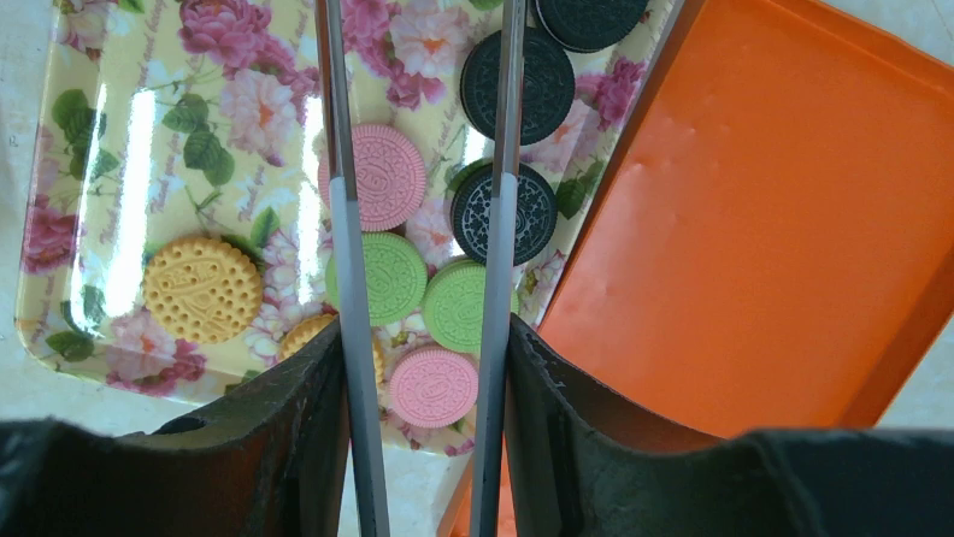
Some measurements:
To slide the orange cookie at (204, 281) away from the centre of the photo, which side of it should you push on, right or left?

right

Would the orange cookie at (204, 281) survive a crop that discards everything to the left of the gripper?

no

If the camera panned left, would the floral tray at (178, 142)'s distance from the centre of the view grow?

no

